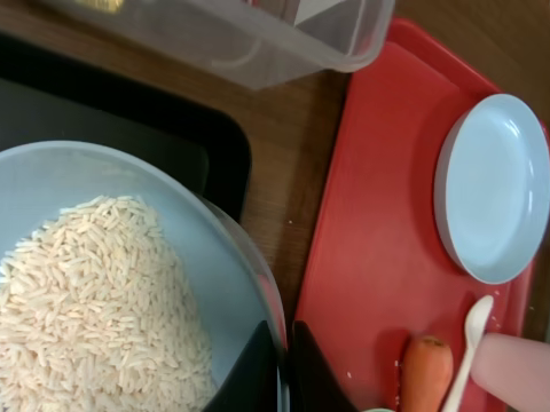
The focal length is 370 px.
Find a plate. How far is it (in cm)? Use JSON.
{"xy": [493, 192], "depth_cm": 37.9}
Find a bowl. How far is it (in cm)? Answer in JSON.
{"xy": [45, 176], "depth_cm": 11.5}
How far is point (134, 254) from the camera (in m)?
0.130
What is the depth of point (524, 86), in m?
0.412
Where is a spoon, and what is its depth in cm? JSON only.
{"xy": [477, 316], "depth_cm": 36.1}
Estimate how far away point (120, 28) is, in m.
0.196
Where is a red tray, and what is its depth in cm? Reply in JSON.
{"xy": [389, 291], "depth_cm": 31.3}
